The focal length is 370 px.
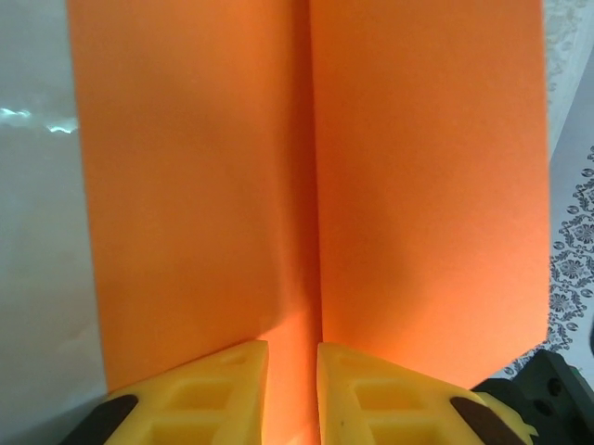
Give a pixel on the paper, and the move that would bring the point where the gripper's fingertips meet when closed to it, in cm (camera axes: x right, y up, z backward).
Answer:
[418,185], offset (3.2, 4.5, 0.0)

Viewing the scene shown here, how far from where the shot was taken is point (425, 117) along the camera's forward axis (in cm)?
9.1

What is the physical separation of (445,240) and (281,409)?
6.5 centimetres

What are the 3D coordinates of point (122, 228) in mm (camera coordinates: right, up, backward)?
(-27, 0, -57)

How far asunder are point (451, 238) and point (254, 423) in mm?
69

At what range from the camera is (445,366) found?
0.353 feet

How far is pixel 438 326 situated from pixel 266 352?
51 mm

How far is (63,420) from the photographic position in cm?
6.1

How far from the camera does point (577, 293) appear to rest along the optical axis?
57.5cm

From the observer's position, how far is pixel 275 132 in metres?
0.080

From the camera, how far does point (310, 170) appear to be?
3.65 inches

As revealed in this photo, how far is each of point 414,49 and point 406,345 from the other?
0.077m

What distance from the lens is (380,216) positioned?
9.5 cm

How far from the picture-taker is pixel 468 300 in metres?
0.105

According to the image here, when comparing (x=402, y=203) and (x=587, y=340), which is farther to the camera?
(x=587, y=340)

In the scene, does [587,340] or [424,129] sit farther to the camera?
[587,340]

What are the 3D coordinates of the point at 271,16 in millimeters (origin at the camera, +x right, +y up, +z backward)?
(-4, 41, -71)

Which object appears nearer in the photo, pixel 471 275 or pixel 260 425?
pixel 260 425
